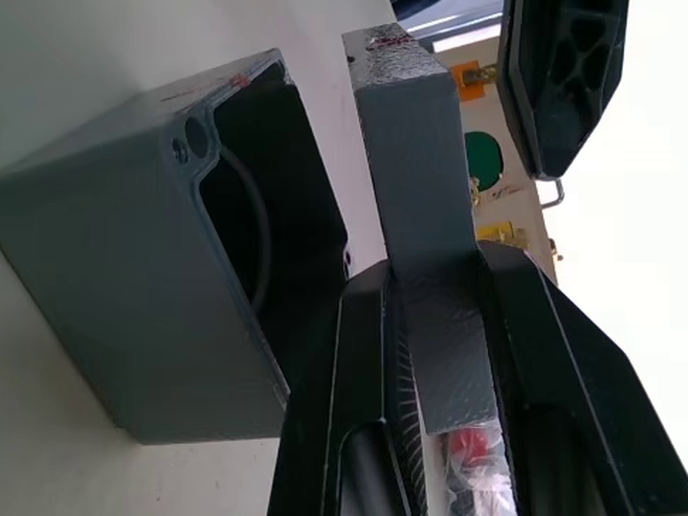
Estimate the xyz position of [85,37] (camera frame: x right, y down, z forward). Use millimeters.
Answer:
(-59, -50, 125)

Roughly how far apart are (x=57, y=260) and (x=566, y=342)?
0.083 meters

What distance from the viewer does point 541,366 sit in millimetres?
64

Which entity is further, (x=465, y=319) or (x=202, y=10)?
(x=202, y=10)

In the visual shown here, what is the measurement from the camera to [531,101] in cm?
14.0

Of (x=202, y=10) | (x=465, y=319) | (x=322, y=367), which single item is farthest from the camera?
(x=202, y=10)

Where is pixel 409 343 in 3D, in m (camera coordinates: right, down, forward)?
(0.012, 0.015, 0.099)

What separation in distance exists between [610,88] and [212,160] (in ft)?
0.338

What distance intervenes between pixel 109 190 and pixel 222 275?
2.3cm

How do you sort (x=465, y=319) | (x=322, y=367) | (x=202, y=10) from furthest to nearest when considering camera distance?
(x=202, y=10)
(x=465, y=319)
(x=322, y=367)

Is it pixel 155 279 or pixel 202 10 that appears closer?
pixel 155 279

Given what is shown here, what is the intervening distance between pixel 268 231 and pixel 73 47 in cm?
6.7

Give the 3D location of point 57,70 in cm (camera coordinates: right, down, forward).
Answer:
(-6.0, -3.9, 11.5)

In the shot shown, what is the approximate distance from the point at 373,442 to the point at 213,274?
0.142ft

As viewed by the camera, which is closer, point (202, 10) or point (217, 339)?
point (217, 339)

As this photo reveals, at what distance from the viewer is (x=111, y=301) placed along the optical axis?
0.328 ft

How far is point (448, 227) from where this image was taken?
0.290 feet

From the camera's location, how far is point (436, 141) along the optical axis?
83 mm

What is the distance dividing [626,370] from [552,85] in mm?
95

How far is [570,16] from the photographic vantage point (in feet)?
0.439

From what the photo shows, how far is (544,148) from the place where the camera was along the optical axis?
14.2 cm

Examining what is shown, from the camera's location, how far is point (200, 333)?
0.328 ft

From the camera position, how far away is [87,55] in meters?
0.125
